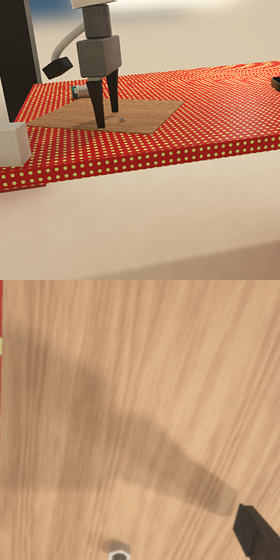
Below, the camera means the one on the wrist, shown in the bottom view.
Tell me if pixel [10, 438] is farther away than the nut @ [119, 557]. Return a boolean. false
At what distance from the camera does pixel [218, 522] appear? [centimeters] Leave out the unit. 12.7
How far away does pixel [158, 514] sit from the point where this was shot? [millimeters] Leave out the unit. 123
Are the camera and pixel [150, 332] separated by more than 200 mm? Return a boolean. false
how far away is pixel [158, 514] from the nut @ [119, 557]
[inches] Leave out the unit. 1.2
